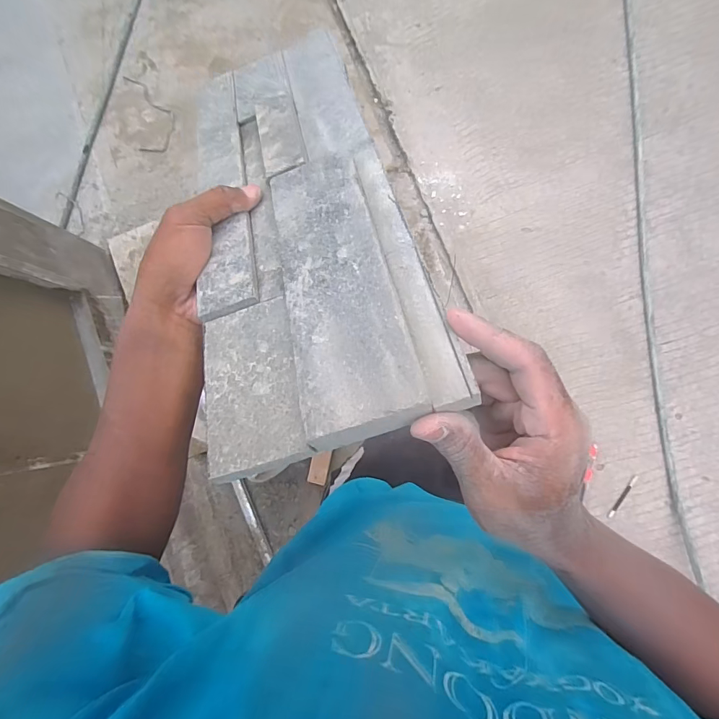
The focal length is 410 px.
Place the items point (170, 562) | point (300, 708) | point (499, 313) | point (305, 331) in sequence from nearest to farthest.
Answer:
point (300, 708) → point (305, 331) → point (170, 562) → point (499, 313)

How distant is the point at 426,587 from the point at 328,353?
158 millimetres

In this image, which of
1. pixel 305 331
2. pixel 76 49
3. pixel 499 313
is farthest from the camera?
pixel 76 49

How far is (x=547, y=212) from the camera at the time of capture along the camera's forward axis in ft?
4.196

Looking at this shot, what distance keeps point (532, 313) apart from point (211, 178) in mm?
1133

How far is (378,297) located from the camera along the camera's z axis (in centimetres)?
21.7

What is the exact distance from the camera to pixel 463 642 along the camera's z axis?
0.729 feet

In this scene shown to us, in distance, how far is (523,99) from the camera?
132.1 centimetres

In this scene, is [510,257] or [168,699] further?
[510,257]

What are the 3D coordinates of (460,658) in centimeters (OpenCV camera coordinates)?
(5.1, 15.0, 20.7)

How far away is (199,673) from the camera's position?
0.182 meters

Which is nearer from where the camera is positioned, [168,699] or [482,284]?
[168,699]

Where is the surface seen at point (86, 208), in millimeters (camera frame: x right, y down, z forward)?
(-943, -521, 1429)

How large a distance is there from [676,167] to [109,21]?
1961 mm

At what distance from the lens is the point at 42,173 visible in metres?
1.447

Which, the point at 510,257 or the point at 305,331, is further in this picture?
the point at 510,257

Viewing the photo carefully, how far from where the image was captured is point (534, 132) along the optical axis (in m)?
1.306

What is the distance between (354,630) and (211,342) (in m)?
0.174

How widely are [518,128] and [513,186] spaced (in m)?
0.187

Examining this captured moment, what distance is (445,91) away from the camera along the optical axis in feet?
4.513

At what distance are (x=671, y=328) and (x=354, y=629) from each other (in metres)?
1.334

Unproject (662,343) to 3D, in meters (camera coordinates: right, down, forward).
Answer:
(0.866, -0.044, 1.180)

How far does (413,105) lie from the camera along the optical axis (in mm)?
1392
